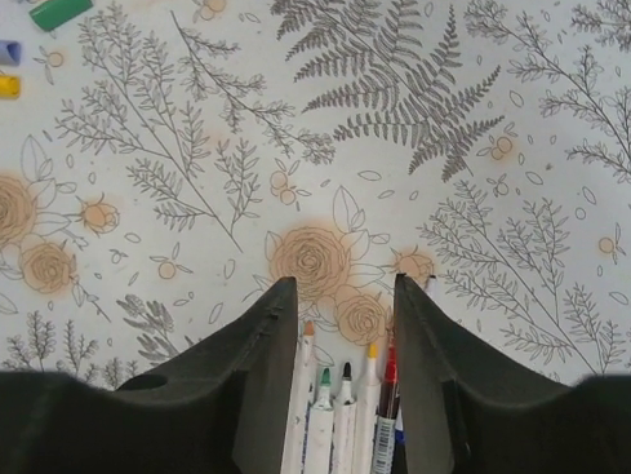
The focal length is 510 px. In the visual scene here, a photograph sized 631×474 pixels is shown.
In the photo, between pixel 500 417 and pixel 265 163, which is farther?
pixel 265 163

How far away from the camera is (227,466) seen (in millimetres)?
70

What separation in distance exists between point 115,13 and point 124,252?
0.13 m

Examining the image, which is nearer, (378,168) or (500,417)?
(500,417)

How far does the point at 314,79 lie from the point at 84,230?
5.87 inches

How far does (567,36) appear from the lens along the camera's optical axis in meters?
0.27

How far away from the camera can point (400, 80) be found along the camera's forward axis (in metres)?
0.27

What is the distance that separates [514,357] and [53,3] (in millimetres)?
313

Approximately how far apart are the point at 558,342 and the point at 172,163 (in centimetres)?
23.1

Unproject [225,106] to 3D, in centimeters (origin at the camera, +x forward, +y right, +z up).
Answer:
(27.9, -4.9, 7.1)

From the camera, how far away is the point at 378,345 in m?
0.27

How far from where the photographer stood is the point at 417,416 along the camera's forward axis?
99 millimetres

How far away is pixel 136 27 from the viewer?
0.928 feet

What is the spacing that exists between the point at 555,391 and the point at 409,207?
21.0cm

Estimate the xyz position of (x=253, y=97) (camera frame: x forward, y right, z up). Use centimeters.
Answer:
(27.8, -3.4, 7.6)

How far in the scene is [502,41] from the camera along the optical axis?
0.27m

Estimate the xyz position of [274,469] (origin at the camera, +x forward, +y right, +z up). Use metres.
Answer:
(0.110, -0.009, -0.050)

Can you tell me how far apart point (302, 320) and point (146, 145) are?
127 millimetres

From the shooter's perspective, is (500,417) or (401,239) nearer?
(500,417)

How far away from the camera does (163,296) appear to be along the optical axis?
27.8 cm

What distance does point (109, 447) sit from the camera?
0.145 ft
